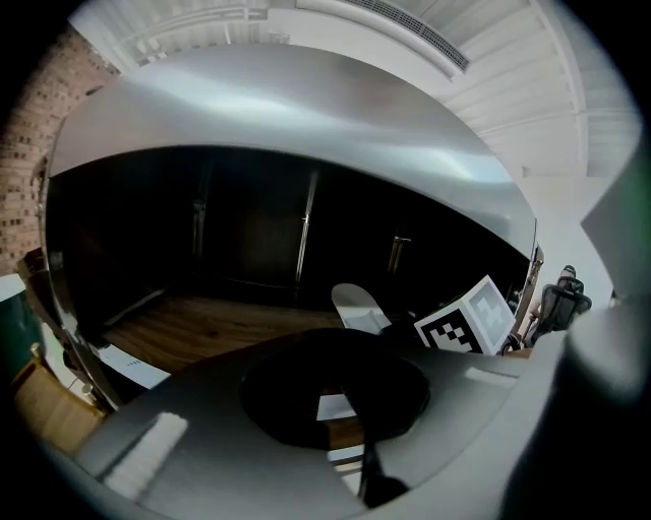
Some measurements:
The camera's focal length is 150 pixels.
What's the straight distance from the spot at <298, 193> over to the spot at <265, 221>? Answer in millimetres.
139 mm
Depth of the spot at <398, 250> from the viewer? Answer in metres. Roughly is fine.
0.57 m
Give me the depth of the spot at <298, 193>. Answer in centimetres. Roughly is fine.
47 cm
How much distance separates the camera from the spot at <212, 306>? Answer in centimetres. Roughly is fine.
29 cm
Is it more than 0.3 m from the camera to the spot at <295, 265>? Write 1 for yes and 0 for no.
1
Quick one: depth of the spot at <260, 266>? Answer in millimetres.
487 mm
